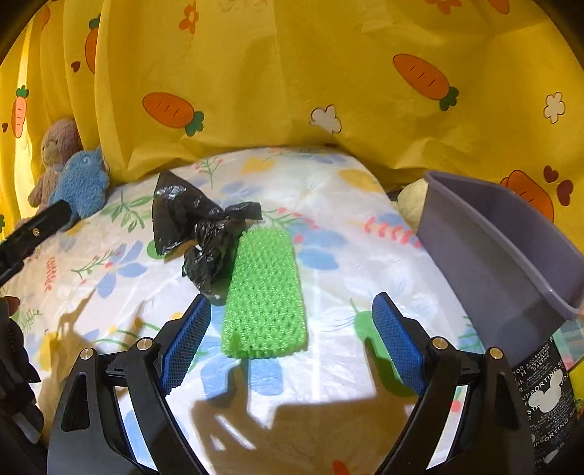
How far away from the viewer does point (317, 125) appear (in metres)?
0.370

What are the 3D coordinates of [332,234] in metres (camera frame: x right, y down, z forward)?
(0.048, -0.005, 0.256)

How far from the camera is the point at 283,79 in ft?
0.992

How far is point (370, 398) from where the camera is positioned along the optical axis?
12.1 centimetres

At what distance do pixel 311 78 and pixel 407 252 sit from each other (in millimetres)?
307

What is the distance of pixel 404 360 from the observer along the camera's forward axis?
0.072 m

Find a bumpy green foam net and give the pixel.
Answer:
[264,292]

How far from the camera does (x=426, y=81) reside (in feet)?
1.050

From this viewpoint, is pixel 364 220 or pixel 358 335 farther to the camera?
pixel 364 220

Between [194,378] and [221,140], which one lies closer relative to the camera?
[194,378]

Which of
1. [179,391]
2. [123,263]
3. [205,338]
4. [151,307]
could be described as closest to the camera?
[179,391]

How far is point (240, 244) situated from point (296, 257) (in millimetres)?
60

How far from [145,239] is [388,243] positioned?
32.9 cm

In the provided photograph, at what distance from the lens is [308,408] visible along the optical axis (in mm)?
121

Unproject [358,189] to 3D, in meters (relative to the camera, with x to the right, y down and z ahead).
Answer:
(0.101, -0.074, 0.316)

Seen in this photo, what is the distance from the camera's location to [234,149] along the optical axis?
458mm

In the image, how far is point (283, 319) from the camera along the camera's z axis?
156mm

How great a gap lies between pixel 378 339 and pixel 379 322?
0.066 meters
